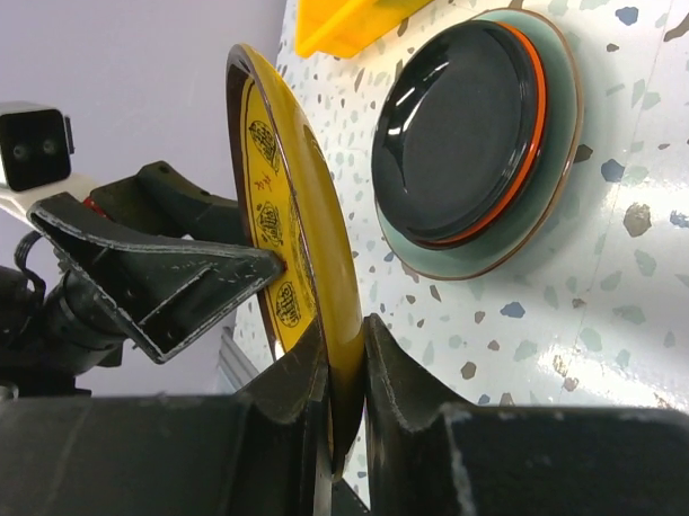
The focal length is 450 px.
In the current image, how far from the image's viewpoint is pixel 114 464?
0.102 ft

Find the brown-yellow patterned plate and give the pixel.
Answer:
(280,207)

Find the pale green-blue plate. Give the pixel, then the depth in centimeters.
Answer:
(505,236), 28.3 centimeters

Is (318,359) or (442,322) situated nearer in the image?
(318,359)

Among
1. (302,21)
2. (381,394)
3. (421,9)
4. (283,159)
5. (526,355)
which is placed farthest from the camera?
(302,21)

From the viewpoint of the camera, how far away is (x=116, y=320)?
0.227 metres

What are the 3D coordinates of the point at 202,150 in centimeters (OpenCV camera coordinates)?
(-23.2, -17.6, 73.3)

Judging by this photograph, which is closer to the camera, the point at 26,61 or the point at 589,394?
the point at 589,394

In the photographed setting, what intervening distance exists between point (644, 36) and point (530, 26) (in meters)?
0.063

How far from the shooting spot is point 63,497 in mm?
30

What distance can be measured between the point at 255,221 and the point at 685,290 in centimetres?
21.9

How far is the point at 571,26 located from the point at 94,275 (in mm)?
320

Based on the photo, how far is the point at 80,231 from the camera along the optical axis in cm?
21.0

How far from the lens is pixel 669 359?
0.220m

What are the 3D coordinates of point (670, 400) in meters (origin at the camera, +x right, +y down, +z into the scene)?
(0.166, 0.073, 0.218)

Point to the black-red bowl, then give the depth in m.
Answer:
(464, 132), 0.300 m

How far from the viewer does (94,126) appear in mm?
653

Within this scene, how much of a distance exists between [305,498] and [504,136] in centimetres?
24.9

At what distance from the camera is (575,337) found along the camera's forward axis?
0.864 feet

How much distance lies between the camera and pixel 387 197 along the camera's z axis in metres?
0.352
